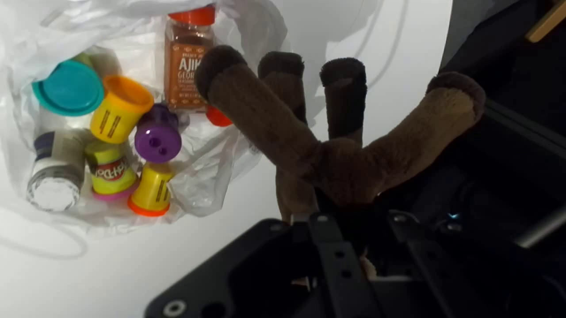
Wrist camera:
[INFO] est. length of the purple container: 0.06 metres.
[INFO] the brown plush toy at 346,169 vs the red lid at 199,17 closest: The brown plush toy.
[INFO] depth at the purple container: 0.33 metres.
